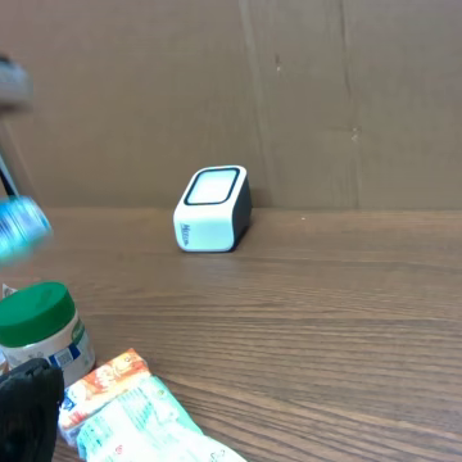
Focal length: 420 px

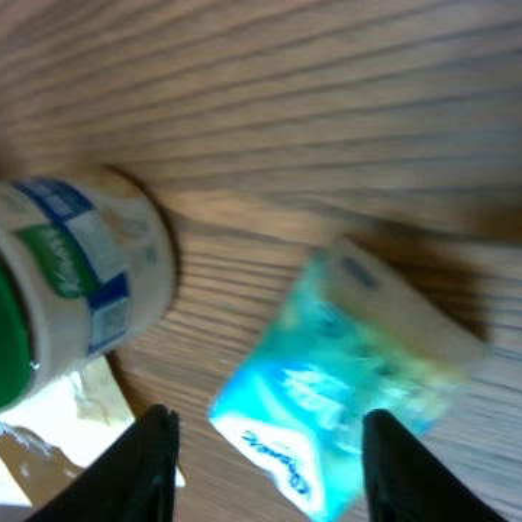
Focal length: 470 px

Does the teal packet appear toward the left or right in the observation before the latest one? Left
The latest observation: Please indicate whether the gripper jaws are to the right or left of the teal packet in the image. Left
